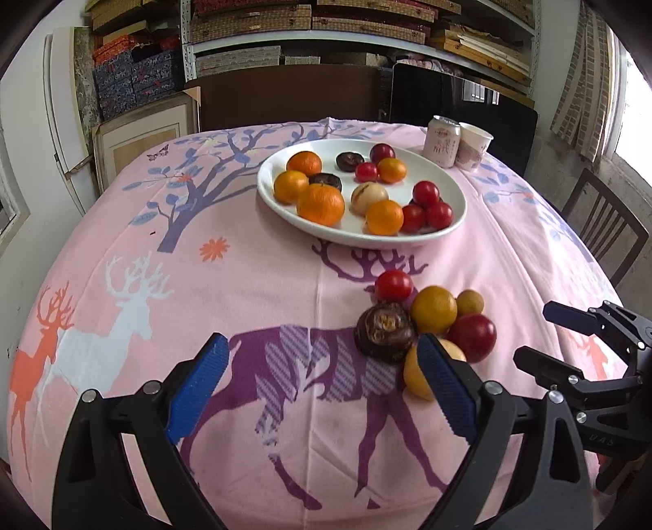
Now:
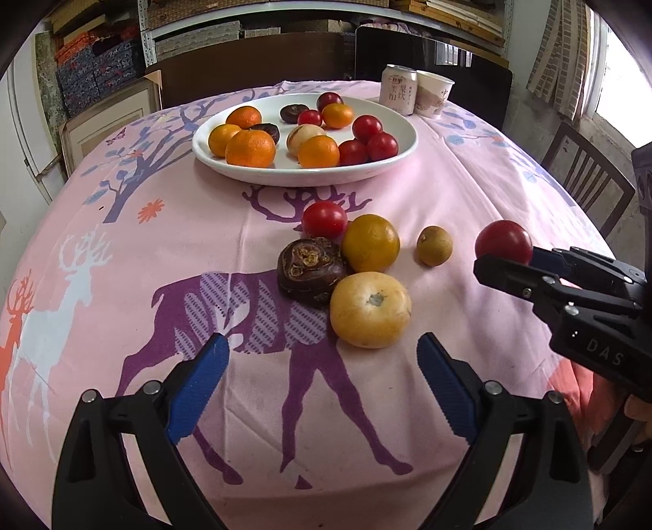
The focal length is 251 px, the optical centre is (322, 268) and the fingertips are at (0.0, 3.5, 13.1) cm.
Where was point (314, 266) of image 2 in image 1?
[393, 331]
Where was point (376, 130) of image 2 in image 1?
[435, 198]
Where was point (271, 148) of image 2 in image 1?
[342, 207]
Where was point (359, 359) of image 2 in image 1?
[421, 406]
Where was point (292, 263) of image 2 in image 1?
[374, 327]
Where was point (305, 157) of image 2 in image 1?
[373, 220]
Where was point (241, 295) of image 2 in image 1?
[321, 349]
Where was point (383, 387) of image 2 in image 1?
[438, 428]
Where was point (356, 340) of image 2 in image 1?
[421, 392]
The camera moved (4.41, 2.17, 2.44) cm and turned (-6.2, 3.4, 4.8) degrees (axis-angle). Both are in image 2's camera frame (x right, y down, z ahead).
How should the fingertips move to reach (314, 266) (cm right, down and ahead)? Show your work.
Same point in image 1: (393, 331)
Lens distortion: small
Without the rotation = (393, 331) rotated by (6.2, -3.4, -4.8) degrees = (380, 297)
Shift in x = 380 - 314 = 66 px
Pixels from centre = 380 - 322 = 58 px
Depth = (focal length × move right - pixels from centre × move ahead) / shift = (251 × 4.41 - 58 × 2.44) / 66 = (1106.91 - 141.52) / 66 = 965.39 / 66 = 14.6 cm
Right of the camera = (x - centre x) × depth / focal length = (314 - 322) × 14.6 / 251 = -0.5 cm
Down from the camera = (y - centre y) × depth / focal length = (266 - 268) × 14.6 / 251 = -0.1 cm
From the fingertips = (right, down, depth) - fingertips = (-0.5, -0.1, 14.6) - (0.0, 3.5, 13.1) = (-0.5, -3.6, 1.5) cm
Between the fingers? no
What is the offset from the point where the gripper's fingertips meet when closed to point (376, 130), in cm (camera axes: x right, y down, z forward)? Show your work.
Same point in image 1: (435, 198)
Lens distortion: too large to triangulate
Depth ≈ 20.6 cm
Right of the camera ≈ 5.1 cm
Down from the camera ≈ -12.9 cm
From the fingertips = (right, down, depth) - fingertips = (5.1, -12.9, 20.6) - (0.0, 3.5, 13.1) = (5.1, -16.4, 7.5) cm
Between the fingers? no
